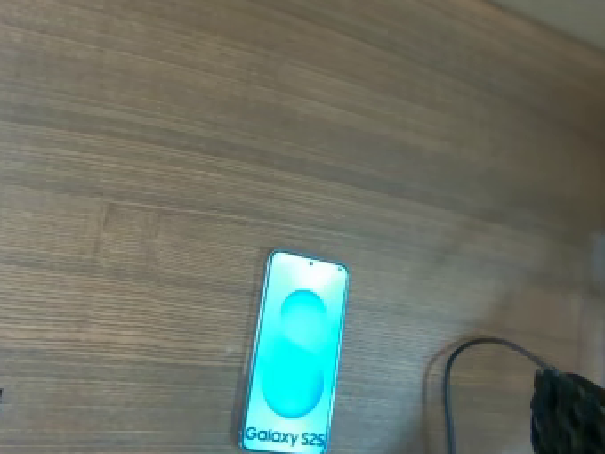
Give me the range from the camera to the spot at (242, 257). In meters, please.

approx. 0.439 m

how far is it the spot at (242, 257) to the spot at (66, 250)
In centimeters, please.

approx. 12.7 cm

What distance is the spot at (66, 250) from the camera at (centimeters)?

approx. 37.9 cm

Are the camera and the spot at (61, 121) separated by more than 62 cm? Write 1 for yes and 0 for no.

0

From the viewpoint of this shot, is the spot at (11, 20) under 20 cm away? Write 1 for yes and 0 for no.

0

